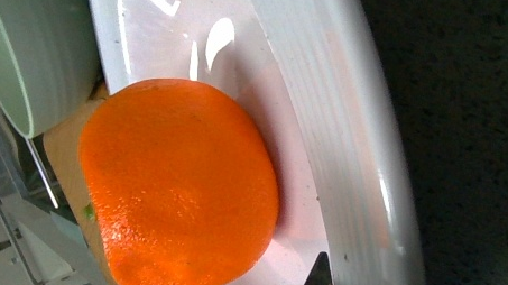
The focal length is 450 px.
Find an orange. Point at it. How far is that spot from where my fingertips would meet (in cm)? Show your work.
Where the fingertips would meet: pixel (338, 264), depth ≈ 10.0 cm
Orange: pixel (179, 174), depth ≈ 12.8 cm
Forward = object depth - fingertip depth = 12.8 - 10.0 = 2.8 cm
Right of the fingertips ≈ -4.3 cm
Down from the fingertips ≈ -1.9 cm
Total distance = √(forward² + right² + down²) = √(2.8² + (-4.3)² + (-1.9)²) = 5.5 cm
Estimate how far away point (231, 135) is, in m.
0.138
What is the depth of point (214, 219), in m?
0.131
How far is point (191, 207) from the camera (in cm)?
12.8
